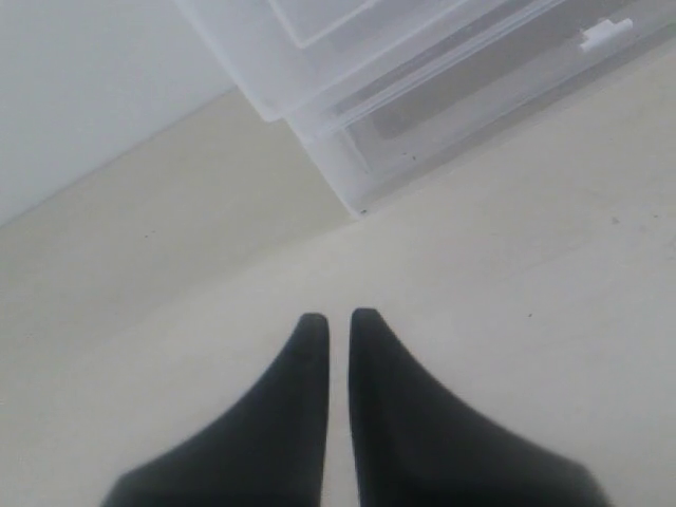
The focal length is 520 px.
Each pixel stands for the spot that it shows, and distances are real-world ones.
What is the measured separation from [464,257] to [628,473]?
131 mm

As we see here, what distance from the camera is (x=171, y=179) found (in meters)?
0.499

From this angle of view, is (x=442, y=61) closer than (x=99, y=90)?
Yes

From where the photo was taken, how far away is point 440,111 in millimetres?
379

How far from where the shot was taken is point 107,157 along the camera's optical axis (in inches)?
22.93

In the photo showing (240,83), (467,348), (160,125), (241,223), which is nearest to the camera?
(240,83)

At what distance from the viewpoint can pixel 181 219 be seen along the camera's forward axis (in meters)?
0.448

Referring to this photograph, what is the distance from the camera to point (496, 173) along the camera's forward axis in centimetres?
32.8

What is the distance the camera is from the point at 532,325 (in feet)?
0.849

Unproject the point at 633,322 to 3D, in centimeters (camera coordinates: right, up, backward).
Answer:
(13.5, -4.2, -23.9)

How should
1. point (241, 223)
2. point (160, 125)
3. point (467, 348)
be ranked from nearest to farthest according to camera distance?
point (467, 348) → point (241, 223) → point (160, 125)

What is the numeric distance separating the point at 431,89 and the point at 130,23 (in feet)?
0.976

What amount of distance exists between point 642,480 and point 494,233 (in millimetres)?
140

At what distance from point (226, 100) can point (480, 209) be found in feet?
1.093

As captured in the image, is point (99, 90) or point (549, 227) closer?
point (549, 227)

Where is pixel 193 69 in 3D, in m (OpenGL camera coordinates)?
(-0.146, 0.167, -0.538)

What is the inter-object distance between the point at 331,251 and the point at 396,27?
182 mm

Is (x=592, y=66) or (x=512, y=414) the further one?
(x=592, y=66)

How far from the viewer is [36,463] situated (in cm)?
34.6

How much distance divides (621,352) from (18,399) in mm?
407

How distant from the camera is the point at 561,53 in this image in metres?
0.339

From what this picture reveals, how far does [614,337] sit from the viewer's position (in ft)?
0.785

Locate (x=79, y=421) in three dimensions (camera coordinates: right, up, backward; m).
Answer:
(-0.172, -0.128, -0.352)
